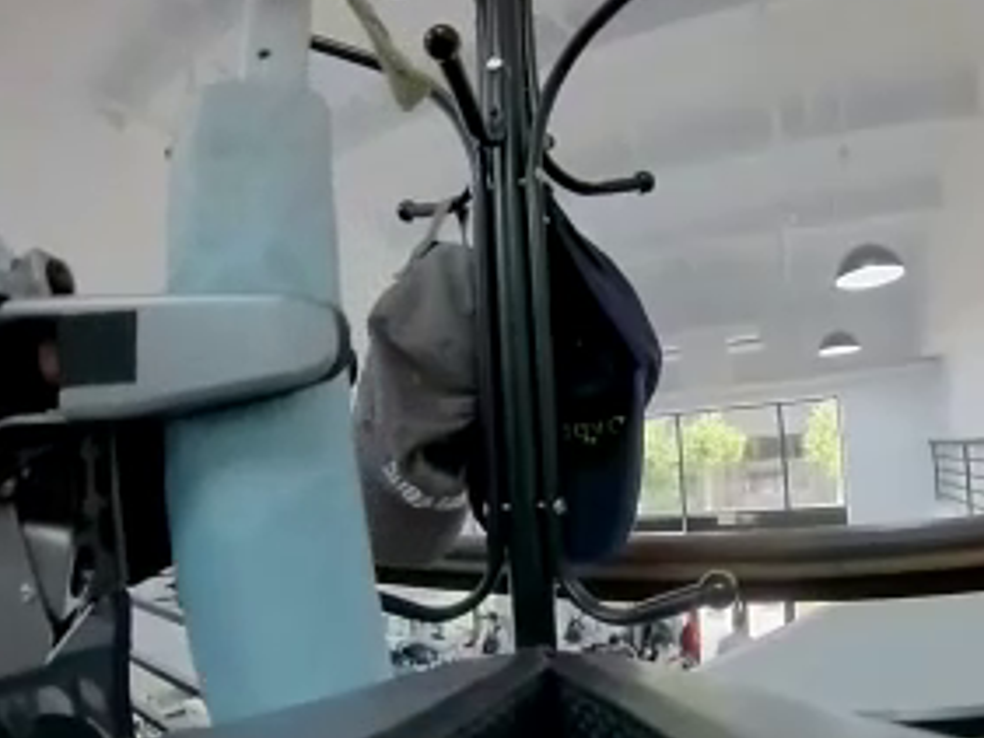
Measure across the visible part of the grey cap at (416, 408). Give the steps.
Actual span ≈ 25.8 cm
Endpoints: (416, 253), (416, 564)
Span in the image = 564 − 253 = 311 px
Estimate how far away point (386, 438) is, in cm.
37.0
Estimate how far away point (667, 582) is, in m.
0.596
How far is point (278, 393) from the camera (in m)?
0.136
